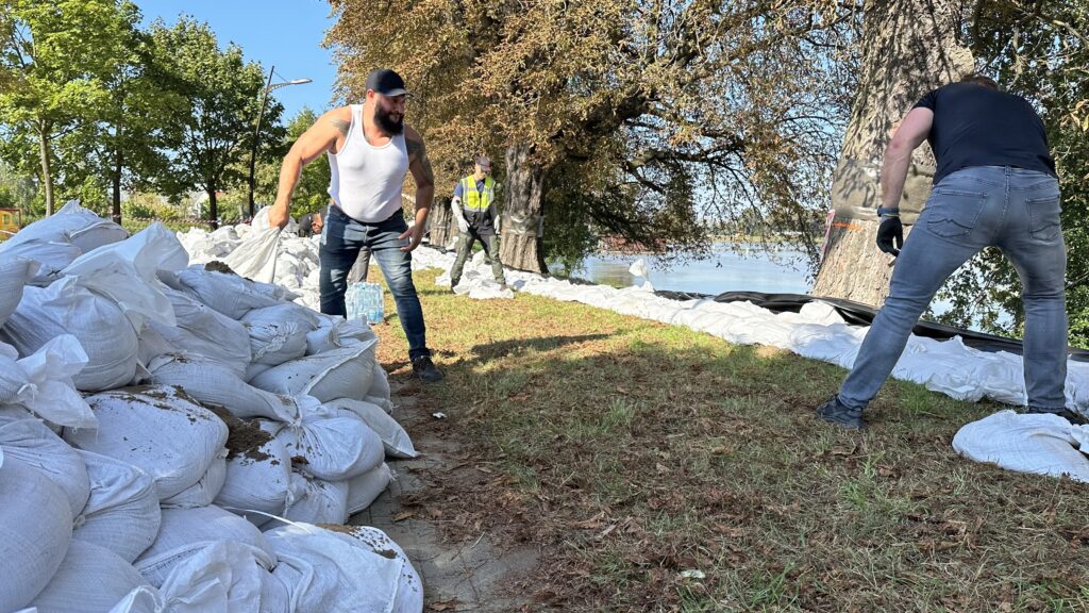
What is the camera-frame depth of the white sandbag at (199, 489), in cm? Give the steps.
Edges: (163, 507), (228, 451)
Real size across the view: about 22.1 cm
Size in the image = sqrt((228 - 163)^2 + (507 - 451)^2) = 86 px
Focal length: about 730 px
Distance = focal length * real size / size in the image = 730 * 22.1 / 86 = 187.6 cm
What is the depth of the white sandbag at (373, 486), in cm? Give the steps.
Edges: (347, 500), (393, 476)
Real size across the view: about 18.3 cm
Size in the image = sqrt((393 - 347)^2 + (500 - 476)^2) = 52 px
Distance = focal length * real size / size in the image = 730 * 18.3 / 52 = 256.9 cm
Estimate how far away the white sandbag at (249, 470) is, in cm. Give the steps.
Edges: (253, 420), (253, 510)
Real size across the view: about 25.4 cm
Size in the image = 510 - 420 = 90 px
Distance = focal length * real size / size in the image = 730 * 25.4 / 90 = 206.0 cm
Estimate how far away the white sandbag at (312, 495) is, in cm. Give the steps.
Edges: (283, 515), (348, 515)
Real size across the view: about 19.8 cm
Size in the image = 348 - 283 = 65 px
Distance = focal length * real size / size in the image = 730 * 19.8 / 65 = 222.4 cm
